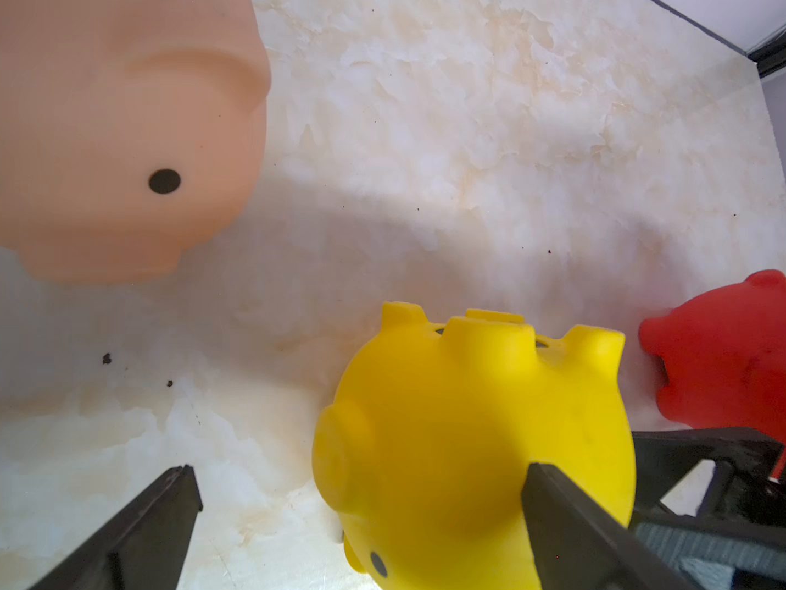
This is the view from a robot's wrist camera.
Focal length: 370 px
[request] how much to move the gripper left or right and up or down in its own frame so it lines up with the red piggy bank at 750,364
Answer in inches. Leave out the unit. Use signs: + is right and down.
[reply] 9.5, 2.2
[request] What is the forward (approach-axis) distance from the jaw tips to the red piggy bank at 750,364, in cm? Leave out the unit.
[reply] 11.7
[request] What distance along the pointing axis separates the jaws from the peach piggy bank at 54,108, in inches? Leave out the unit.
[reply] 0.9
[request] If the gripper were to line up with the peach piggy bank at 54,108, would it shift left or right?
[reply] left
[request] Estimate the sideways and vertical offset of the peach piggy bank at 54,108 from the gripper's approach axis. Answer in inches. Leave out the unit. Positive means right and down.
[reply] -2.5, -3.3
